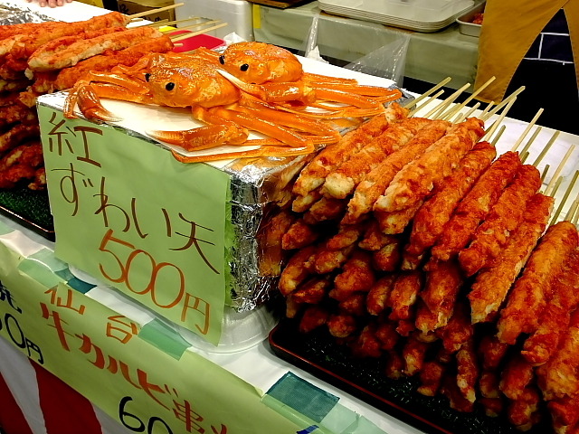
Question: So how far away from us is the skewered fried food at column 509, row 260 in this picture in cm?
Answer: 78.3

Question: From the viewpoint of this shot, is the crab shell at column 261, row 62 under 230 cm away? Write 1 for yes and 0 for no.
Answer: 1

Question: Of the two, the pair of crab and the wooden skewer at column 197, row 33, which one is farther back?
Answer: wooden skewer

